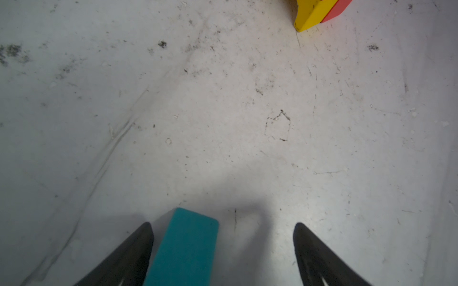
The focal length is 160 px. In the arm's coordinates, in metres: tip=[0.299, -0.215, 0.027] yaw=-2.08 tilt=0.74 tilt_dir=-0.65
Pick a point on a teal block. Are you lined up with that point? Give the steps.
Teal block: pixel (183, 247)
Where the gripper would land, going straight down: (221, 229)
Error right in the picture ≈ -0.023 m
Error up in the picture ≈ -0.005 m
Picture right, in the arm's axes = (cos(yaw), sin(yaw)) = (cos(-2.08), sin(-2.08)) = (-0.487, -0.873)
Picture up, in the arm's axes = (-sin(yaw), cos(yaw)) = (0.873, -0.487)
Move = error right × picture right + error up × picture up = -0.023 × (-0.487, -0.873) + (-0.005) × (0.873, -0.487) = (0.007, 0.023) m
Target = tip + move = (0.299, -0.215) + (0.007, 0.023) = (0.306, -0.192) m
Distance to move = √(0.007² + 0.023²) = 0.024 m
Lined up (within 0.02 m)? 0.024 ≥ 0.02, so no
